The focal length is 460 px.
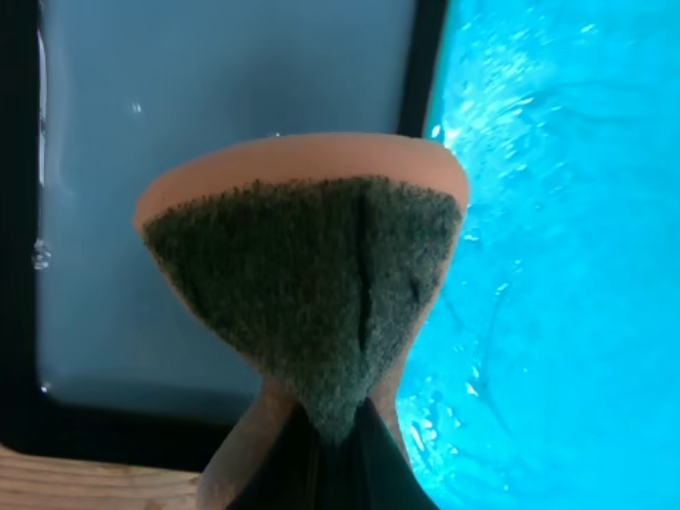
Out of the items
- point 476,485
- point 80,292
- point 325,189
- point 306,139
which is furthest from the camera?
point 476,485

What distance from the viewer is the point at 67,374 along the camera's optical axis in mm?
246

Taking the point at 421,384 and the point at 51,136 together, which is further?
the point at 421,384

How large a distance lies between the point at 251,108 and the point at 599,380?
0.241 m

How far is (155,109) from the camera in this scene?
221 mm

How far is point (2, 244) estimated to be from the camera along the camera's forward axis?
0.678 feet

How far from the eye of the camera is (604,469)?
0.898 feet

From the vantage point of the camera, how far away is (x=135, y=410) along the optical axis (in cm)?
25.1

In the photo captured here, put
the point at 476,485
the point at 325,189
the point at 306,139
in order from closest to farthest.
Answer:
1. the point at 325,189
2. the point at 306,139
3. the point at 476,485

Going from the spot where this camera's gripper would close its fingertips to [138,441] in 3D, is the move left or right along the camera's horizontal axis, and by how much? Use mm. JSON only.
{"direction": "left", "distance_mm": 101}

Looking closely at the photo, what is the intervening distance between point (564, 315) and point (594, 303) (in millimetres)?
17

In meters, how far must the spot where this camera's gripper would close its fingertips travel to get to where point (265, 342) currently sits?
0.027

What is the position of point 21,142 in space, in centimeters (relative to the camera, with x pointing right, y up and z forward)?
(-14.9, 5.3, 21.1)

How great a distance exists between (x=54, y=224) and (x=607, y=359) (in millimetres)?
305

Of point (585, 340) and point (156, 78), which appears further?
point (585, 340)

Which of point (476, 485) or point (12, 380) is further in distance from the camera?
point (476, 485)

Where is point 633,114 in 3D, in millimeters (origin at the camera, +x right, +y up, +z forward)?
(148, 71, 231)

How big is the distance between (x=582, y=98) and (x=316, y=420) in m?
0.222

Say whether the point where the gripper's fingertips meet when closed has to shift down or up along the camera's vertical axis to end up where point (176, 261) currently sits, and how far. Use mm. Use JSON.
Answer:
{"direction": "up", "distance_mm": 33}

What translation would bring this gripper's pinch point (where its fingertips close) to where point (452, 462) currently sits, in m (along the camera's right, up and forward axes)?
(0.068, -0.088, 0.174)

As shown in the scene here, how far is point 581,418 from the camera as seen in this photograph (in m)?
0.266

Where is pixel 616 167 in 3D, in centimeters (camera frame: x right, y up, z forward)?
(14.2, 4.5, 23.7)

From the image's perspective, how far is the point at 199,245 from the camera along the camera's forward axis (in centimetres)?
7.9

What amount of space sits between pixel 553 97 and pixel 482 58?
0.133ft

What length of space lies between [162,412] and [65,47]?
19.2 cm

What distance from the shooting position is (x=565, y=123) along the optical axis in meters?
0.232

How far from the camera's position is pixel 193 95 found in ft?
0.724
